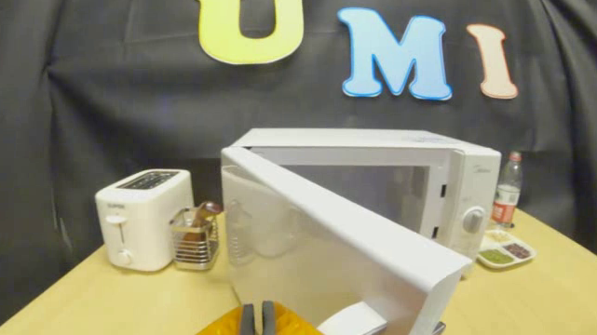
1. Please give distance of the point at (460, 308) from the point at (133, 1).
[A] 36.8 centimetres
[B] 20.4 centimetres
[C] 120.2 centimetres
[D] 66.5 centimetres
[C]
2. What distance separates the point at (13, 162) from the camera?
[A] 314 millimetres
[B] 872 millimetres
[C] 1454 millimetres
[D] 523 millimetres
[D]
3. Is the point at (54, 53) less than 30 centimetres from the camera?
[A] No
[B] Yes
[A]
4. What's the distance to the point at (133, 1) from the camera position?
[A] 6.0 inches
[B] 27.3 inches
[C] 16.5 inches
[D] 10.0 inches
[B]
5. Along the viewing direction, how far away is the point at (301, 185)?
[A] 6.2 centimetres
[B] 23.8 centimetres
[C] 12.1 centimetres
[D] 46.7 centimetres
[B]
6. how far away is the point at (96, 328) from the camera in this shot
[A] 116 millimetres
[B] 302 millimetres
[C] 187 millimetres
[B]
